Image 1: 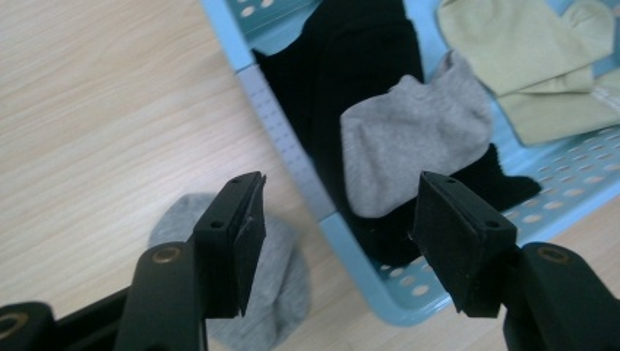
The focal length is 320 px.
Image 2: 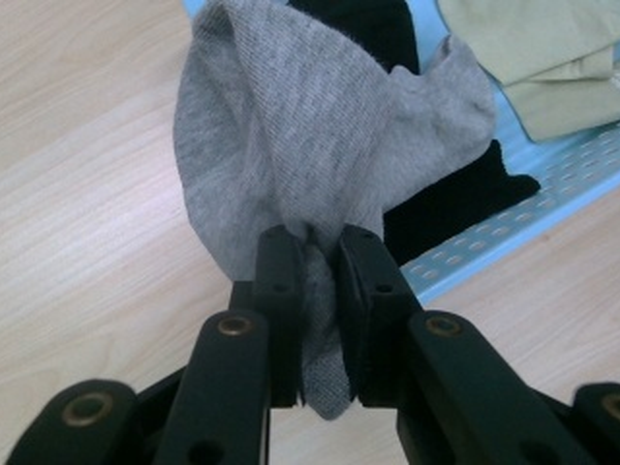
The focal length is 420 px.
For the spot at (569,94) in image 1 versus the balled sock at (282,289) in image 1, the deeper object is the spot at (569,94) in image 1.
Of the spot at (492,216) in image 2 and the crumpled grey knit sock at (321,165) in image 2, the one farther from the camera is the spot at (492,216) in image 2.
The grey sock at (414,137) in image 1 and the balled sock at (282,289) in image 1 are 13.8cm apart.
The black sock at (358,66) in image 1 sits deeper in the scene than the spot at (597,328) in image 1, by 17.3cm.
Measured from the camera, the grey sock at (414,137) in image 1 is 22.5cm away.
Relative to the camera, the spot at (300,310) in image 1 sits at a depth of 21.7cm.
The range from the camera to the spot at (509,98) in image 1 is 24.7cm.
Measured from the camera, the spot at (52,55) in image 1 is 21.5cm away.
